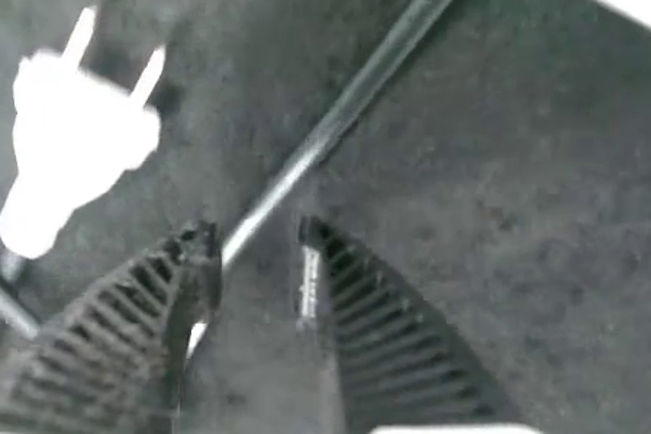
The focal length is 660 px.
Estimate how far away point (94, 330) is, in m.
0.096
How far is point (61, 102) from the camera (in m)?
0.127
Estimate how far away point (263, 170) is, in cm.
13.3
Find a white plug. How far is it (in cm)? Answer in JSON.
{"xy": [84, 131], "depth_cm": 12.9}
